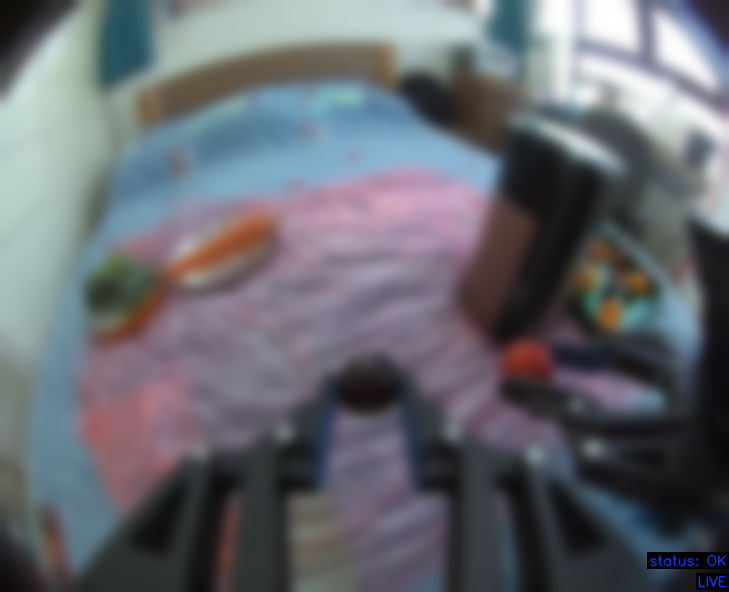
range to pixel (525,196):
8.2 in
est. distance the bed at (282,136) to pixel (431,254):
33.5 in
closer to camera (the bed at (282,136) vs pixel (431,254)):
pixel (431,254)
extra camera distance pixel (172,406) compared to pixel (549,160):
2.5 in
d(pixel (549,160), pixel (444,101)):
69.3 in
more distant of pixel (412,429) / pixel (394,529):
pixel (394,529)
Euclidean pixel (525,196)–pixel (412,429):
8.8 in
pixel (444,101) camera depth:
56.9 in
